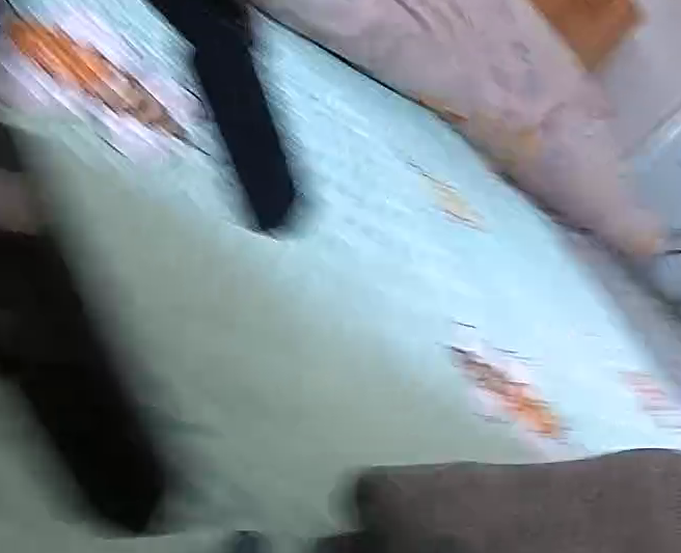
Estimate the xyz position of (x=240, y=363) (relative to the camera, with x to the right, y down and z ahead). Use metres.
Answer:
(-0.044, 0.038, 0.335)

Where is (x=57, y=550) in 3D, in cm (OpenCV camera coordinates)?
(-7.9, 7.4, 19.4)

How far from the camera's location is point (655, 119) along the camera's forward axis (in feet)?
8.62

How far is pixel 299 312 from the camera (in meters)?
0.41

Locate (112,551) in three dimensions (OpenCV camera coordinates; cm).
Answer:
(-6.7, 7.8, 20.7)

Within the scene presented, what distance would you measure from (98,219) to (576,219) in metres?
1.42

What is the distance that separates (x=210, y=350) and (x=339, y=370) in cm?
9.0

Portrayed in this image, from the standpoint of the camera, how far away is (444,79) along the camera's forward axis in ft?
3.76

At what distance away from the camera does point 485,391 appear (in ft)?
1.70

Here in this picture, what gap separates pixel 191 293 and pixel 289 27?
2.306 ft

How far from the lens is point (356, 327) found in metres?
0.45

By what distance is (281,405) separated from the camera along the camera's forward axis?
331 millimetres

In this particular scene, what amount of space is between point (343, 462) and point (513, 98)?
1070mm

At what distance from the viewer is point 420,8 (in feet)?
3.61

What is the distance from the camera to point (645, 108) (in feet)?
8.41

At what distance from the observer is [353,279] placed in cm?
50.0
